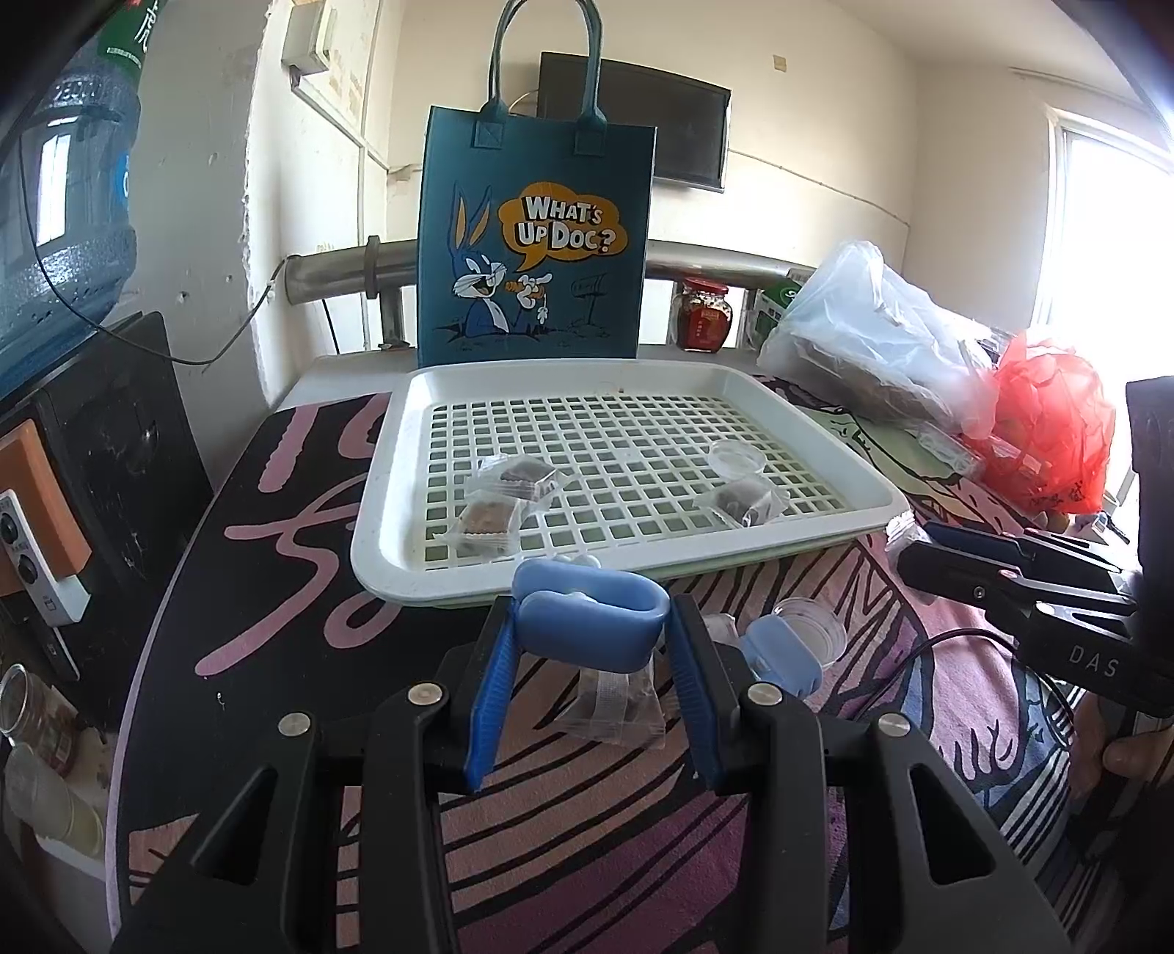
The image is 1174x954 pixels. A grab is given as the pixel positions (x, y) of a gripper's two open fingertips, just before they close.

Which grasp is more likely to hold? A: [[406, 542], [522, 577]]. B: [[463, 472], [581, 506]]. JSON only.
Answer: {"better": "B", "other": "slips"}

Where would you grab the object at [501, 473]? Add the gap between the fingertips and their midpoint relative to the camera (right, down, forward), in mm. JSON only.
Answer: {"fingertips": [[451, 497], [555, 526]], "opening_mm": 61, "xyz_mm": [-47, 10, 233]}

